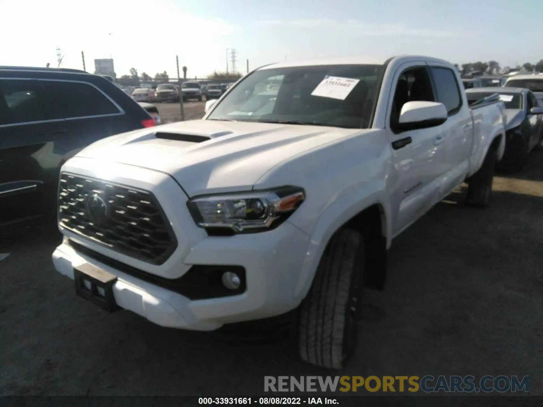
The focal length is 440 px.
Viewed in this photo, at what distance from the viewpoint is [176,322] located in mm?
2031

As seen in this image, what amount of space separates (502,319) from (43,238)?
436 centimetres

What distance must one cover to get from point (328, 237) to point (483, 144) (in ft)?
12.2

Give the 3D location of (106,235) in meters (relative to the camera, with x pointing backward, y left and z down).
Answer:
(-2.34, 0.88, 0.17)

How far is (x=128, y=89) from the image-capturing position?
102ft

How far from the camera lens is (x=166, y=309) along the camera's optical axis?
2.02m

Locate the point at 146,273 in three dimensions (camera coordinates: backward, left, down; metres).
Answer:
(-2.20, 0.62, 0.35)

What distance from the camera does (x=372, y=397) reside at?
7.75ft

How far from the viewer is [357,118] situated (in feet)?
9.76

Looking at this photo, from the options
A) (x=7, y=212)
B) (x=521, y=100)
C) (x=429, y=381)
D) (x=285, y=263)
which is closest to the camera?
(x=285, y=263)

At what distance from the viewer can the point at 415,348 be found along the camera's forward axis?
2.74 meters

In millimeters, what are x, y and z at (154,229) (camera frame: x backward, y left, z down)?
(-2072, 550, 124)

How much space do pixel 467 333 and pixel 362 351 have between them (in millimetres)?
750

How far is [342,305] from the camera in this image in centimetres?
228

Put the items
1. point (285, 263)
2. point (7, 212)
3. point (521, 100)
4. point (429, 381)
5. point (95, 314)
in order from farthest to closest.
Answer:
1. point (521, 100)
2. point (7, 212)
3. point (95, 314)
4. point (429, 381)
5. point (285, 263)

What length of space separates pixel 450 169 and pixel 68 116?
375cm

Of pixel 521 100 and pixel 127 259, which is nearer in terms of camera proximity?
pixel 127 259

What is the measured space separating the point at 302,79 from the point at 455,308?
2.08 meters

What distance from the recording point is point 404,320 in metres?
3.06

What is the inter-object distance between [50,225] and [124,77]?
3611 centimetres

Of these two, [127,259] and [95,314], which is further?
[95,314]

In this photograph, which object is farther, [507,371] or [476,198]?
[476,198]

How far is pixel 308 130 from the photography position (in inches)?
111
